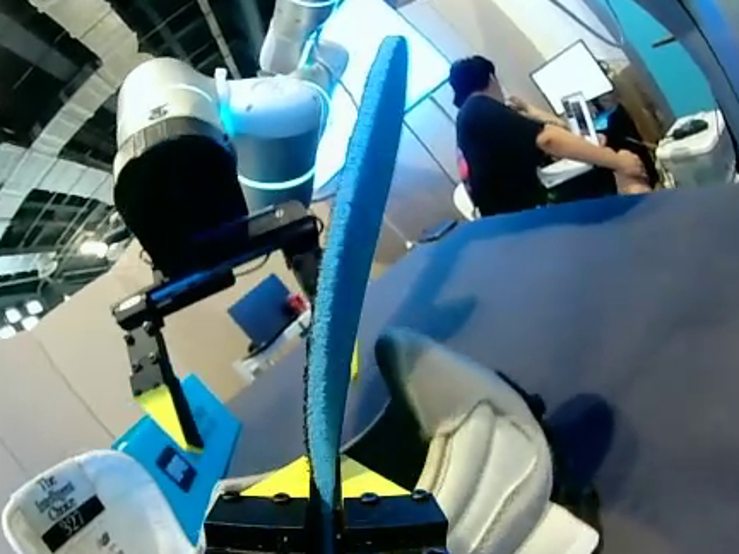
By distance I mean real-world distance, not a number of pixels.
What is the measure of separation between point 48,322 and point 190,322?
42.55 inches

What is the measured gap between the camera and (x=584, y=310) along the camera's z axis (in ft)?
0.84

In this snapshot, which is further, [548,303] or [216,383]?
[216,383]

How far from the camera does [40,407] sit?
4.421 feet

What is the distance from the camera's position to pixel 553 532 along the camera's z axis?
9.9cm

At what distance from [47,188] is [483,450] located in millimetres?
6499

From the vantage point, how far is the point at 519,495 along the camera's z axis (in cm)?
9.6

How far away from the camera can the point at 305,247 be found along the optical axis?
0.21m

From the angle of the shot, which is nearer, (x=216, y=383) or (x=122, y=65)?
(x=216, y=383)

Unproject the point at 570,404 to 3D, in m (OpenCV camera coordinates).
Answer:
(0.126, 0.073, 0.188)

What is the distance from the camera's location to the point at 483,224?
2.279 feet

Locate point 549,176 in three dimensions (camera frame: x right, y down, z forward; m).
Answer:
(0.624, -0.355, 1.108)

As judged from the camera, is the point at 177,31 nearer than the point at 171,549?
No

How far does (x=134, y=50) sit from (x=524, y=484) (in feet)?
18.96

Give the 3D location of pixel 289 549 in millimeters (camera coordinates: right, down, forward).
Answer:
(-16, 60, 62)

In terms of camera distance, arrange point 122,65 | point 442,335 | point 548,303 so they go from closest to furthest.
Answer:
1. point 548,303
2. point 442,335
3. point 122,65

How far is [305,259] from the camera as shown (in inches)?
8.24

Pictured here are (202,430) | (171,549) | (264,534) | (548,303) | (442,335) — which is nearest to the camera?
(264,534)

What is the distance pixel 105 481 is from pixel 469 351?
30.8 cm

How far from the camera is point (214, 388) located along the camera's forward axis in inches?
91.97

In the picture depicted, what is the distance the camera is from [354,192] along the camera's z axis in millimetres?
84

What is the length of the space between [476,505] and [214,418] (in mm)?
571

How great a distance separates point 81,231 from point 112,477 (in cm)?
768.1
